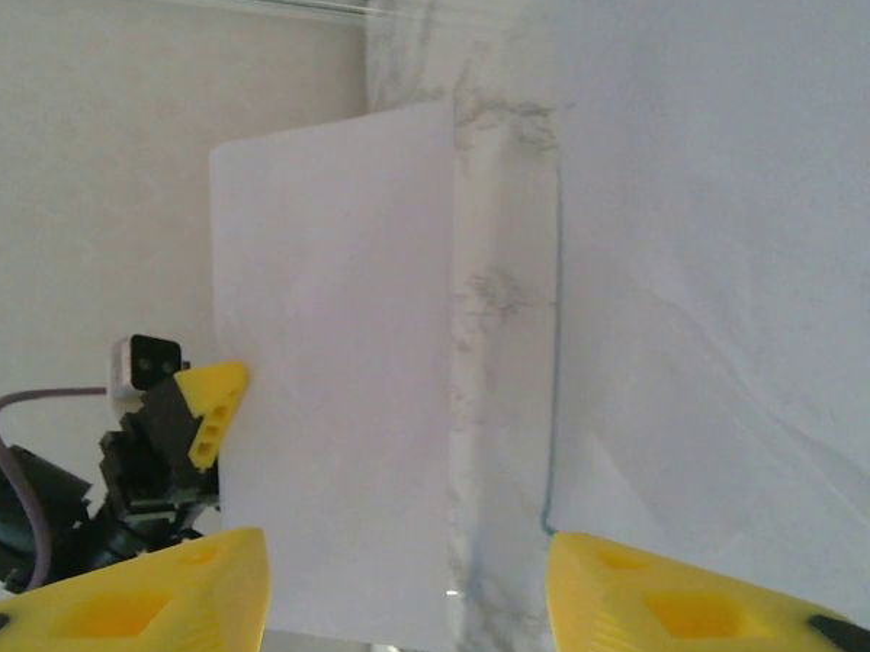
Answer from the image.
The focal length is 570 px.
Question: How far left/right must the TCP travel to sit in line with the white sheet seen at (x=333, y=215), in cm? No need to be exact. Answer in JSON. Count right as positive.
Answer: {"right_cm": -4}

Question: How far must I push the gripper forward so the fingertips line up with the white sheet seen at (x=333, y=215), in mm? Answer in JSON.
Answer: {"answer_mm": 243}

